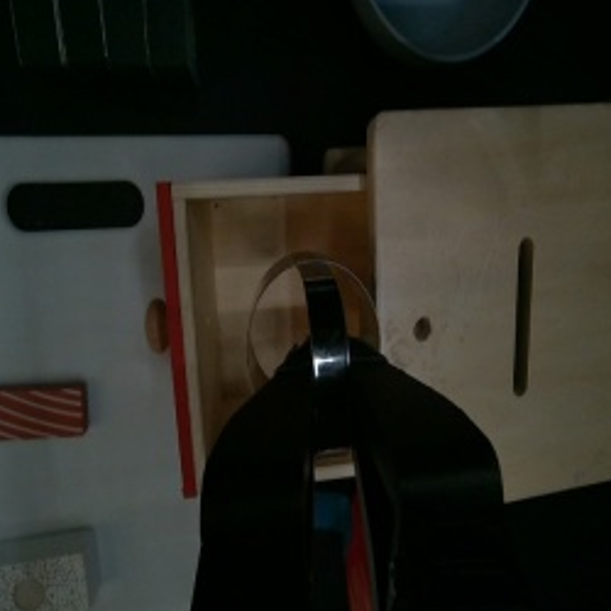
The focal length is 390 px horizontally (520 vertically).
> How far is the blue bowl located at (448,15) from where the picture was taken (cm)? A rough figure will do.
27 centimetres.
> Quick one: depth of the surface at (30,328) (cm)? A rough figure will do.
25 centimetres.
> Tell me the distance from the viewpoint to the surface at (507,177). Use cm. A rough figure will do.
17 centimetres.
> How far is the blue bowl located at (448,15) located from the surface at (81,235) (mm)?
276 millimetres.
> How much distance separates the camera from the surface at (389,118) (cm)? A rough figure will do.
16 centimetres.
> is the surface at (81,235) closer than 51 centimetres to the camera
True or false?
True.
